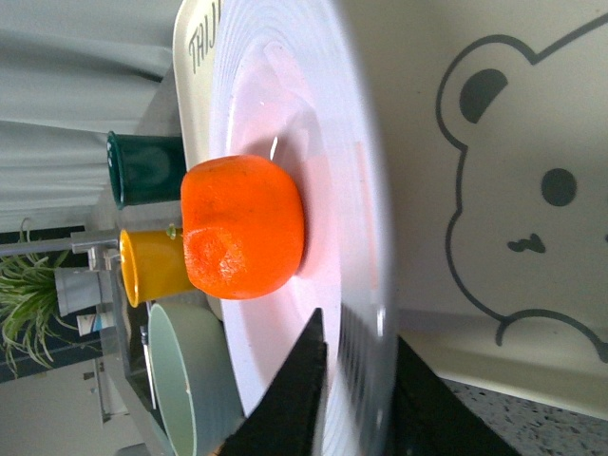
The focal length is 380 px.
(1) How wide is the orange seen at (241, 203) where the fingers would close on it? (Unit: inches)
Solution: 2.1 in
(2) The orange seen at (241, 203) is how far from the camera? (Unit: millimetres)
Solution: 162 mm
